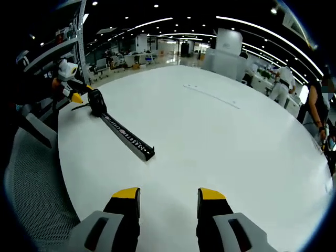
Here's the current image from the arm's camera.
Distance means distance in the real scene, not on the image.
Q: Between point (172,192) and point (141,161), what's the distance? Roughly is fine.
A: 9 cm
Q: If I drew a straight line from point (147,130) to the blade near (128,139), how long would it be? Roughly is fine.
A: 5 cm
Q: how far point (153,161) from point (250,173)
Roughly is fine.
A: 21 cm
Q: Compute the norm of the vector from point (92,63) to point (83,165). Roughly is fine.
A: 558 cm
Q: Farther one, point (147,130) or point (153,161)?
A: point (147,130)
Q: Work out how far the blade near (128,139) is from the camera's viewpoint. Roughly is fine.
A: 24 cm
